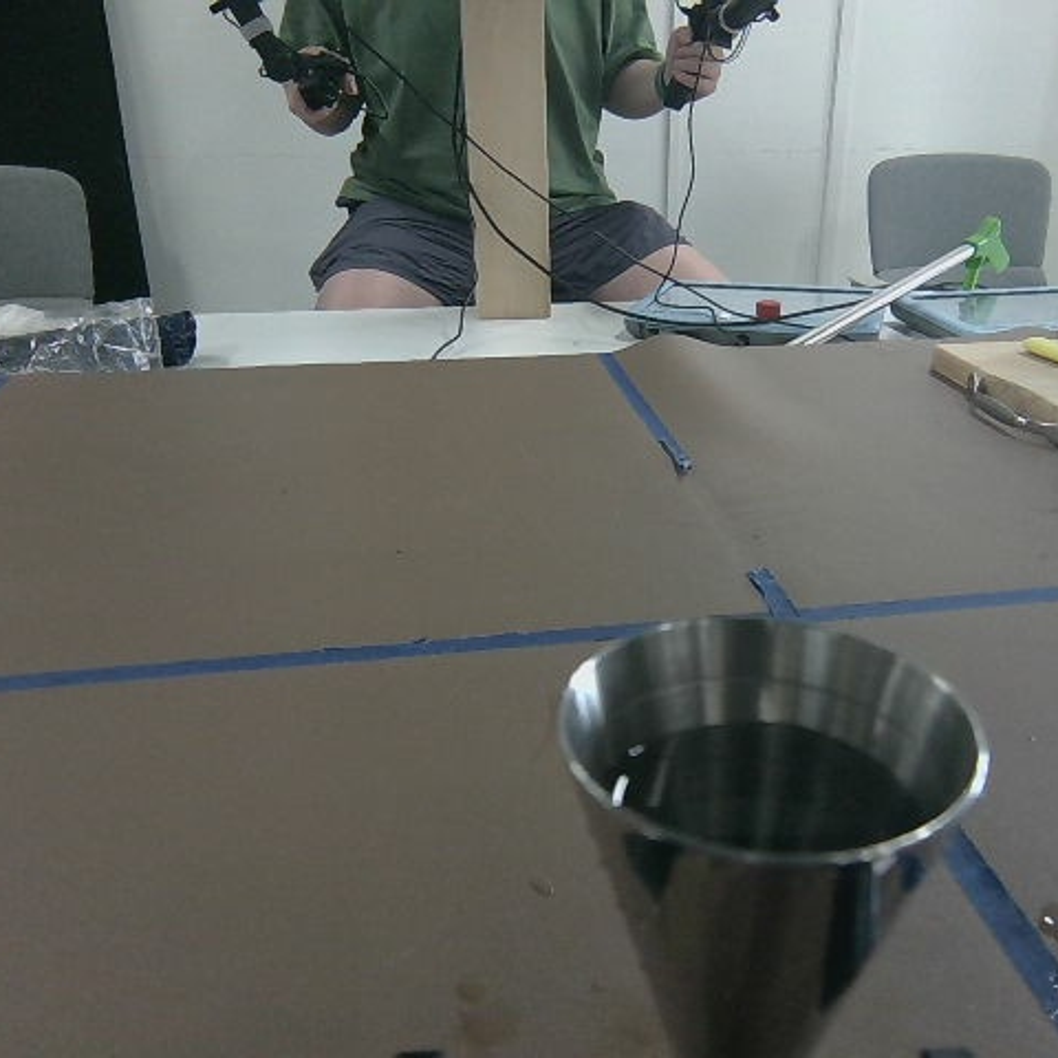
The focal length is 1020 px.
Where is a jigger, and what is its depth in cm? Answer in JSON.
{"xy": [776, 772], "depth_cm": 13.9}
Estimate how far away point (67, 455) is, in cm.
54.2
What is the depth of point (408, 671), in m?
0.348
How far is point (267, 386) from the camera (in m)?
0.660
